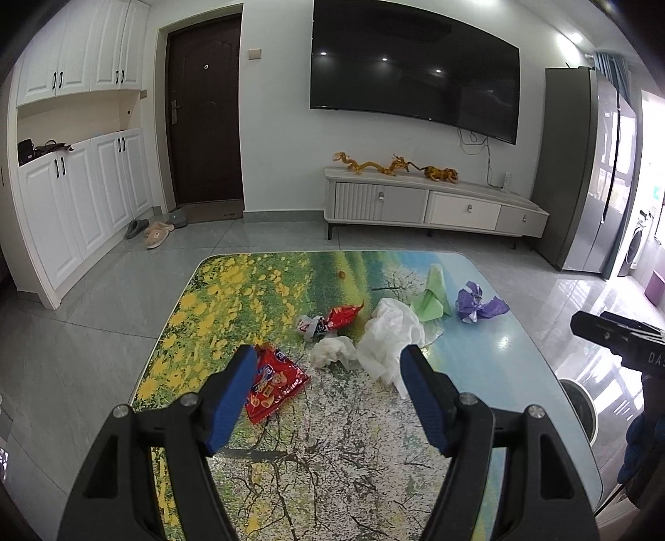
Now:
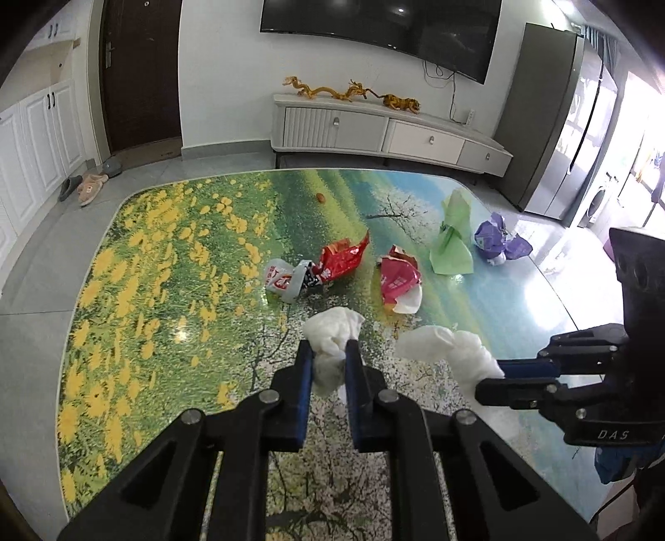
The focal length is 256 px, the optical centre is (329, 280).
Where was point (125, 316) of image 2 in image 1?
[204, 335]
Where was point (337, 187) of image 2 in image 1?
[356, 266]
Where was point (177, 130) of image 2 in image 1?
[239, 193]
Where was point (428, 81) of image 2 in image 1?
[464, 149]
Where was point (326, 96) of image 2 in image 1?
[372, 171]
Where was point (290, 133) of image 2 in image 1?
[340, 206]
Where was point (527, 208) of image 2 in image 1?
[565, 266]
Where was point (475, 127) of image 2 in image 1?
[512, 190]
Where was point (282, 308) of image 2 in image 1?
[302, 342]
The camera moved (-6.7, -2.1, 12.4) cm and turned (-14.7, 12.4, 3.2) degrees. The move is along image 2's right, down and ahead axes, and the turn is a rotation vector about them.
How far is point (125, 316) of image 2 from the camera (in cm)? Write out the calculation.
Match in image 1: (204, 335)
Lens distortion: too large to triangulate
Depth ≈ 16.8 cm
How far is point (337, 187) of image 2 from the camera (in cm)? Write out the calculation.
Match in image 1: (356, 266)
Lens distortion: small
With the camera's turn undone = (356, 266) rotated by (14.7, -12.4, -3.2) degrees = (297, 197)
Disparity in x = 297 − 337 = -40 px
Pixels from centre = 297 − 329 = -32 px
Depth = (focal length × move right − pixels from centre × move ahead) / disparity = (256 × (-6.7) − (-32) × 12.4) / (-40) = (-1715.2 − (-396.8)) / (-40) = -1318.4 / (-40) = 33.0 cm
